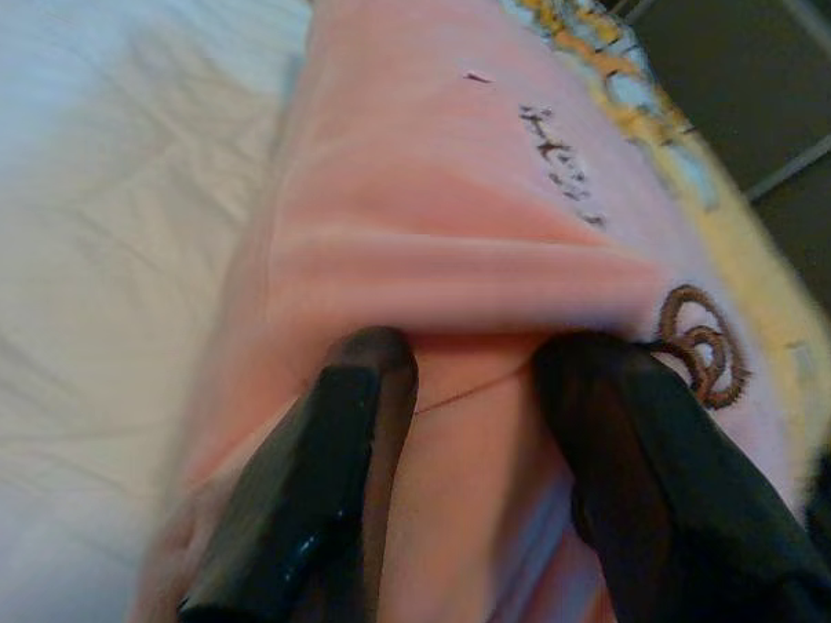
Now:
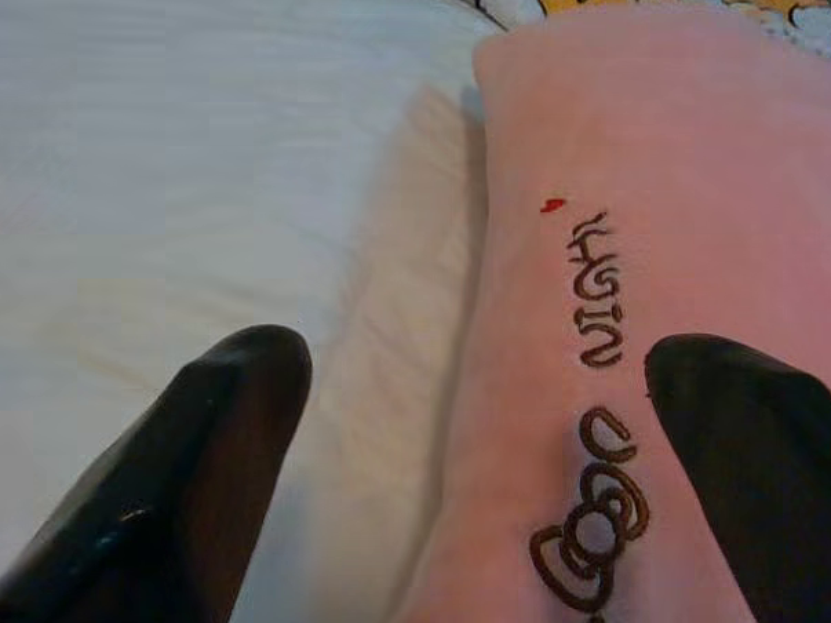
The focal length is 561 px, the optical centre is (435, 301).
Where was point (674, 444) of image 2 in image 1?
on the gripper
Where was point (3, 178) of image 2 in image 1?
out of view
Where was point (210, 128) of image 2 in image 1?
out of view
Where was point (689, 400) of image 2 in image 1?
on the gripper
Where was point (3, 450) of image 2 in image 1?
out of view
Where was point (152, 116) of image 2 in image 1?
out of view
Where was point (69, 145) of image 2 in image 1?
out of view
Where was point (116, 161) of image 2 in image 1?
out of view
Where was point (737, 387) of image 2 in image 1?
on the gripper
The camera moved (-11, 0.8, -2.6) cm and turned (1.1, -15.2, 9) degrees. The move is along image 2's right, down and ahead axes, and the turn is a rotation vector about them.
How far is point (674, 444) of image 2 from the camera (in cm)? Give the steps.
In image 1: it moves with the camera, so can't triangulate
Depth ~ 9.7 cm
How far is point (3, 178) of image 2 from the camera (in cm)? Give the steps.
In image 1: out of view, so can't triangulate
Depth ~ 24.9 cm
